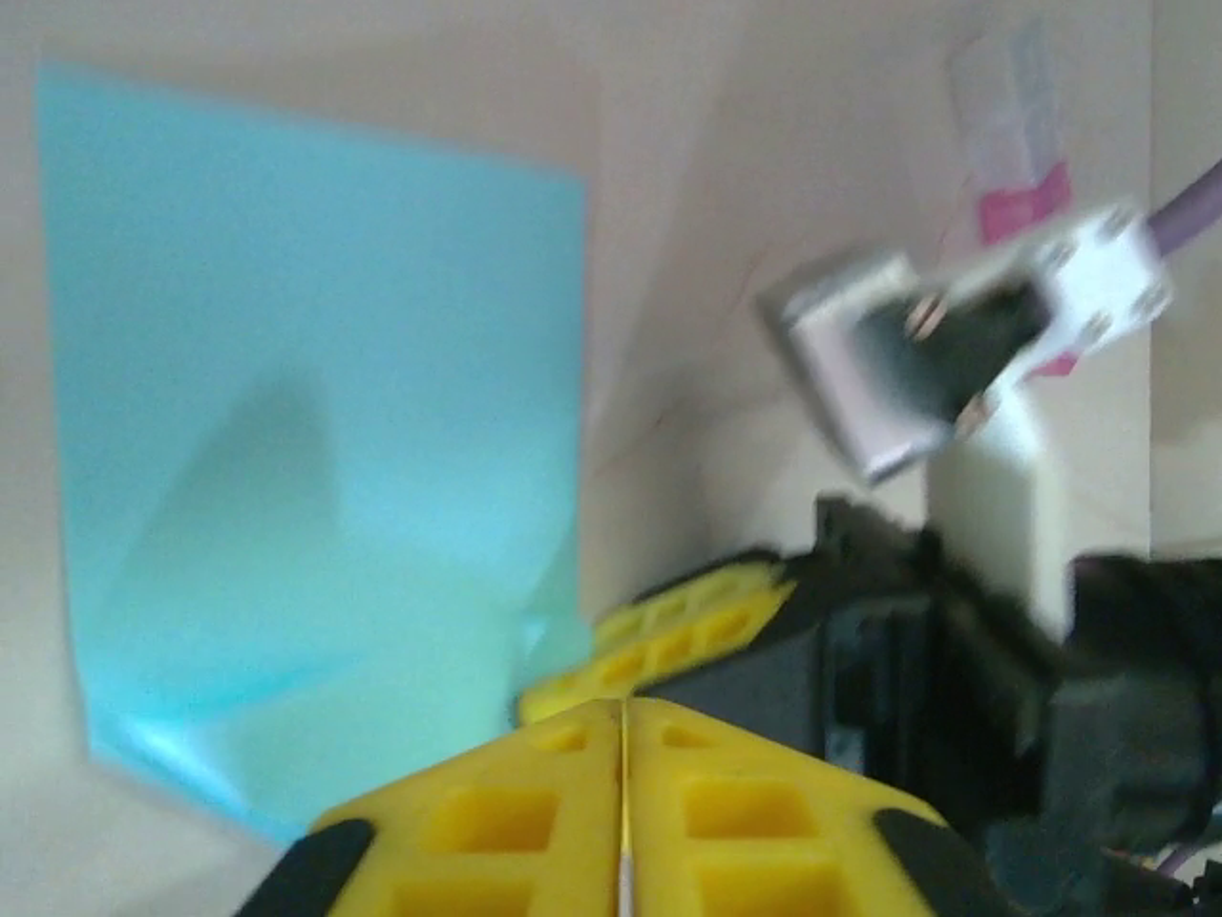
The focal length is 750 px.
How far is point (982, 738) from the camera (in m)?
0.13
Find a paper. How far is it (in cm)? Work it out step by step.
Pixel: (316, 323)
Endpoints: (59, 452), (577, 449)
Size in the image = sqrt((577 - 59)**2 + (452 - 449)**2) = 518 px
Real size ~ 9.9 cm
Depth = focal length * real size / size in the image = 750 * 9.9 / 518 = 14.3 cm
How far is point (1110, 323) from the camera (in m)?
0.12
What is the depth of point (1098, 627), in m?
0.15
